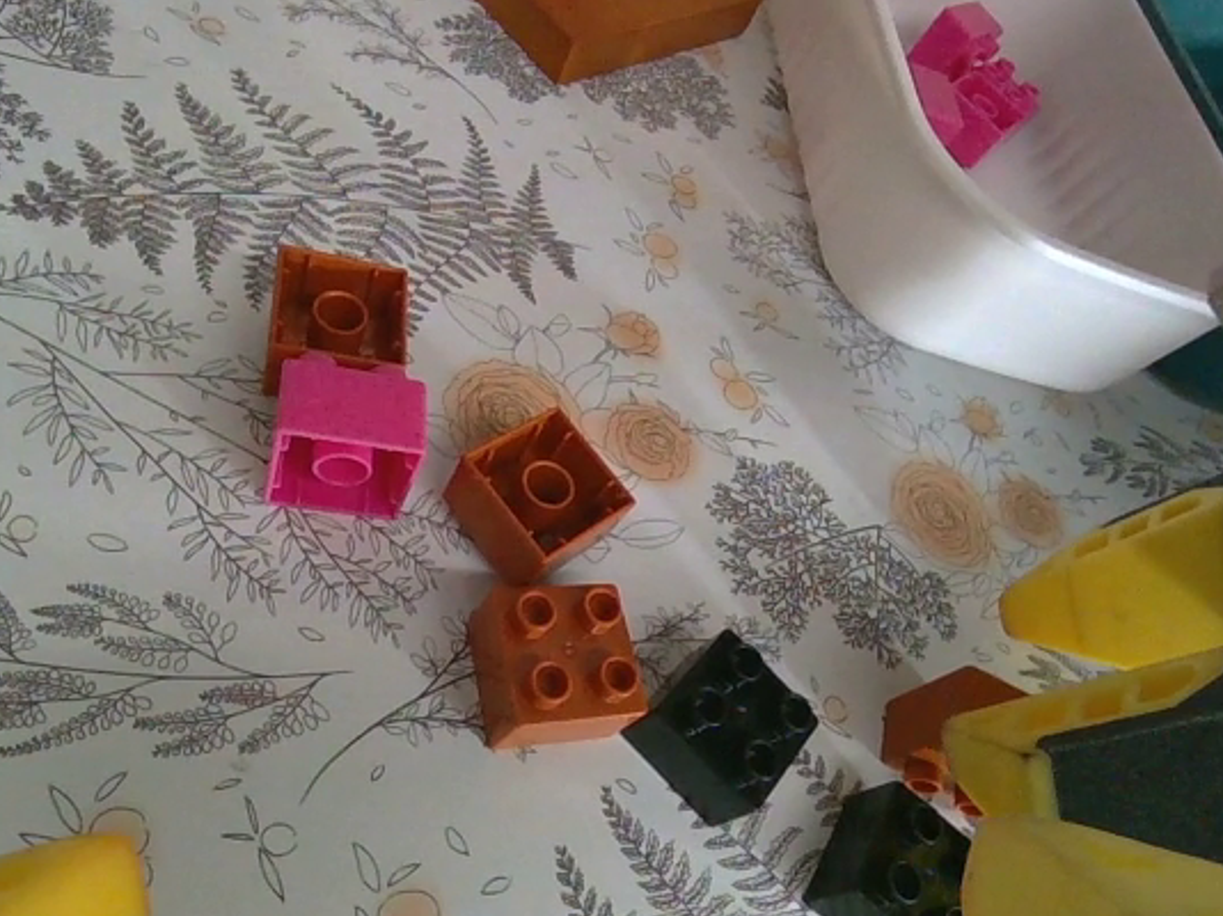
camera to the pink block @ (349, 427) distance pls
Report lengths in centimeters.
18.8
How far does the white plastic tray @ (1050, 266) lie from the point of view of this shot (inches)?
10.6
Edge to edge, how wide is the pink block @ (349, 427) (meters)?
0.031
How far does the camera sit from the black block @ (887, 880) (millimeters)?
194
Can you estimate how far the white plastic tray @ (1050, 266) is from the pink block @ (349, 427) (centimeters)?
22.0
